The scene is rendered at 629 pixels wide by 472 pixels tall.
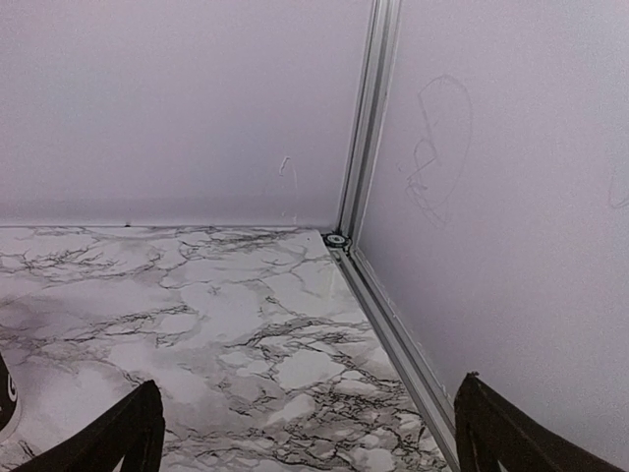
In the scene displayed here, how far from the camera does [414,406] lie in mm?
238

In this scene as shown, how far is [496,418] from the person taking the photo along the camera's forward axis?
6.9 centimetres

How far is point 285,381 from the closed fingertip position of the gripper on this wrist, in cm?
17.1

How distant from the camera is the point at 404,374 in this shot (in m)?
0.277

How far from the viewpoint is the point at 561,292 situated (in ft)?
0.621

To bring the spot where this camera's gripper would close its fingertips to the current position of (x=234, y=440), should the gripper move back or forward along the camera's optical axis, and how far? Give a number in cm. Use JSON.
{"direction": "forward", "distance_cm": 10.3}

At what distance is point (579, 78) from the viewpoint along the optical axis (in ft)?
0.540

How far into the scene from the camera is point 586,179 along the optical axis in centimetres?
17.1

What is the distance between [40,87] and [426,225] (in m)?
0.545

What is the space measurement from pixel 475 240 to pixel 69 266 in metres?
0.438

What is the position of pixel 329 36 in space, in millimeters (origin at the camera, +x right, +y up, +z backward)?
(32, 272, -417)

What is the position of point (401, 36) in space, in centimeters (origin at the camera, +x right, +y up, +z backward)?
(12.7, 26.3, -39.2)

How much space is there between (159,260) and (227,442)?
0.808 ft

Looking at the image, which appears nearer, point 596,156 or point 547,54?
point 596,156

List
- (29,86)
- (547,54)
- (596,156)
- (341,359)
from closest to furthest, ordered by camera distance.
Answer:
(596,156) < (547,54) < (341,359) < (29,86)

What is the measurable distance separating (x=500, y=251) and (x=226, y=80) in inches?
15.16

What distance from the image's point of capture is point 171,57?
0.384 m

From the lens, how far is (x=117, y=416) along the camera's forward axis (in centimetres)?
6.9

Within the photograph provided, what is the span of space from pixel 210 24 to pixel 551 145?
410mm

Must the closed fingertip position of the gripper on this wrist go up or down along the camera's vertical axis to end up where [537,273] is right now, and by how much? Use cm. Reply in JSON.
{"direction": "up", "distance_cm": 2.1}

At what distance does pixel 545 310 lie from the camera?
202 millimetres

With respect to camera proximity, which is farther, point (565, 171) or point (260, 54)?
point (260, 54)

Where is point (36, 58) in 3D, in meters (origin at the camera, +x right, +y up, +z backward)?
(-0.377, 0.244, -0.325)

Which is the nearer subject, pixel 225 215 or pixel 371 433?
pixel 371 433

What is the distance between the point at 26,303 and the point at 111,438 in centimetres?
31.7

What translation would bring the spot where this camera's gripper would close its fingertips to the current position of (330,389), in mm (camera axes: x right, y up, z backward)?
(18, -72, -155)

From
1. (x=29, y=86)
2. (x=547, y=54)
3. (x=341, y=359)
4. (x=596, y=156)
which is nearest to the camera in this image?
(x=596, y=156)
